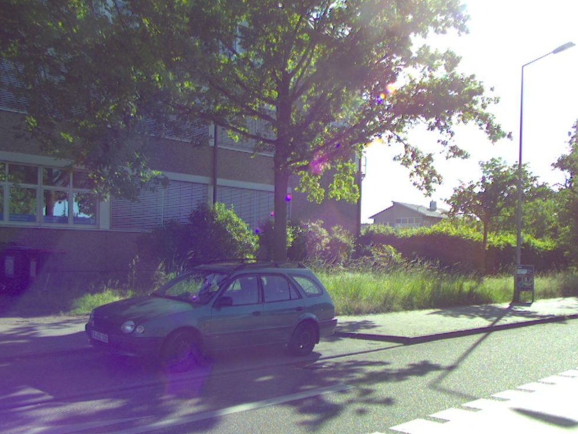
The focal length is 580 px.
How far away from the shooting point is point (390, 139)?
19303 mm

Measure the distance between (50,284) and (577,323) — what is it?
43.0 feet

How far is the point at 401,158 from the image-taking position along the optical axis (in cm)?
1977

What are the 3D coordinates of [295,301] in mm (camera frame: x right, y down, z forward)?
(85, 1284, 9138)

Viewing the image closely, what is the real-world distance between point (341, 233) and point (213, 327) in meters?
24.2

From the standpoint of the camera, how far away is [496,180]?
25.0 meters

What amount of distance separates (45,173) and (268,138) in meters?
10.7

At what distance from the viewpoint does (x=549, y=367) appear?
8.63 metres

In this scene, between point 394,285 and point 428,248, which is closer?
point 394,285

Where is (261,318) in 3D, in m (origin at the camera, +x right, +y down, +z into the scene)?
(-0.42, 1.45, 8.48)

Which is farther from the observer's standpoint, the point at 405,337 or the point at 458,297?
the point at 458,297

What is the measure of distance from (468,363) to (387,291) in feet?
25.6

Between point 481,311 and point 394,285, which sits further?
point 394,285

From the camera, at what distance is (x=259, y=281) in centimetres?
881

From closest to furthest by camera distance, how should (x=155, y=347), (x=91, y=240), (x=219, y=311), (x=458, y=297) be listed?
(x=155, y=347)
(x=219, y=311)
(x=458, y=297)
(x=91, y=240)

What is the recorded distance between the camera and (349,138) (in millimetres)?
17263

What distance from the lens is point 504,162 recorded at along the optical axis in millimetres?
25934

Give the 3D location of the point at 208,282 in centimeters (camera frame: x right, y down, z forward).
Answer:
(-126, 97, 884)

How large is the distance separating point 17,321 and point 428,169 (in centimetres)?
1391

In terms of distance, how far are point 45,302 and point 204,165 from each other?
43.7ft

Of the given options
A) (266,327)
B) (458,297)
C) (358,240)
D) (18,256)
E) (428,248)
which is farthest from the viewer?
(358,240)

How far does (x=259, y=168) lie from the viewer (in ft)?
89.6

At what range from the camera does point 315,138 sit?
1612cm
